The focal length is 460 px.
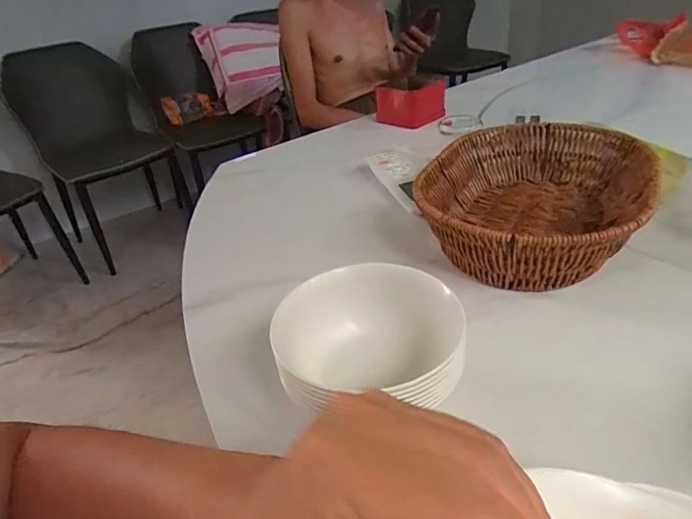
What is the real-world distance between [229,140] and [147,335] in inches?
46.23

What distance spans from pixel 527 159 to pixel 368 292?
1.175ft

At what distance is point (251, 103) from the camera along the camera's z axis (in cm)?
253.1

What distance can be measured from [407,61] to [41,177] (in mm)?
1728

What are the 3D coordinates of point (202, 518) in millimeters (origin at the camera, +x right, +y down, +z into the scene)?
(-57, 103, 185)

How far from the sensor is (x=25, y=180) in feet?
6.87

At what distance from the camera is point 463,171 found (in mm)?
541

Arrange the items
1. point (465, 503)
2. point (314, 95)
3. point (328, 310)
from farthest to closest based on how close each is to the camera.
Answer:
point (314, 95)
point (328, 310)
point (465, 503)

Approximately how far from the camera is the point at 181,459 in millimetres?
222

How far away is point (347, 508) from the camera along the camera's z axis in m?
0.12

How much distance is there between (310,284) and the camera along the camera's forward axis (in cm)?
31.7

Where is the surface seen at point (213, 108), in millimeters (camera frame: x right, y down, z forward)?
(-768, -874, 2689)

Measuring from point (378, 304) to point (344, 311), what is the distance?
0.02 metres

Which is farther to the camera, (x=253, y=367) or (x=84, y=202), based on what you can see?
(x=84, y=202)

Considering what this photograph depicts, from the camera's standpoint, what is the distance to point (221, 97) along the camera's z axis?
2.64 meters

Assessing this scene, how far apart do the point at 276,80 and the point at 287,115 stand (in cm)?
18.9

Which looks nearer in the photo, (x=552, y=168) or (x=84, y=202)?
(x=552, y=168)

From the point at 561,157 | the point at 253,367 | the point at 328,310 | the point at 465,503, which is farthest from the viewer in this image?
the point at 561,157

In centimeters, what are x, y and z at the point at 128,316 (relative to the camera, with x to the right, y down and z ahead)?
(-92.1, 24.3, 196.6)

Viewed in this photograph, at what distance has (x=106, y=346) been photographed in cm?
173.3

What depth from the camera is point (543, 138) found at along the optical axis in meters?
0.57

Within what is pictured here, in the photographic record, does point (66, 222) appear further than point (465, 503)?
Yes
